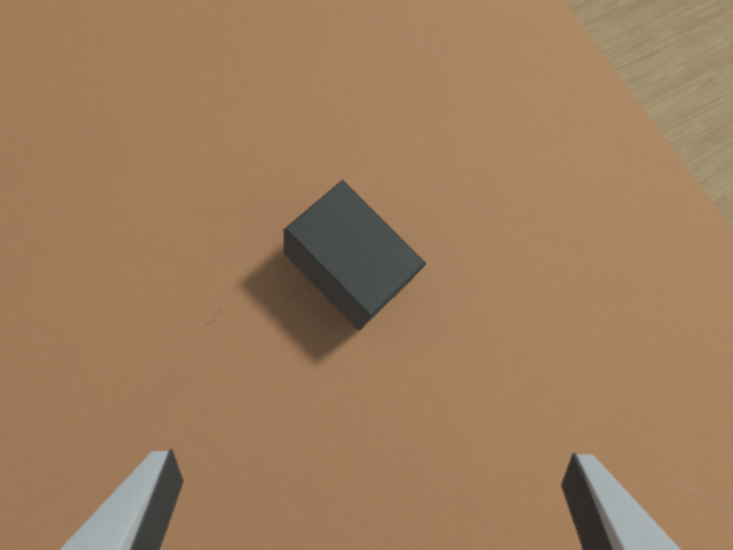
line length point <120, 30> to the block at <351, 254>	171 mm
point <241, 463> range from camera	208 mm
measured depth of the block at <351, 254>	202 mm
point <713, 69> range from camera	1220 mm
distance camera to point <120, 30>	252 mm
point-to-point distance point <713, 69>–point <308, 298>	1415 mm
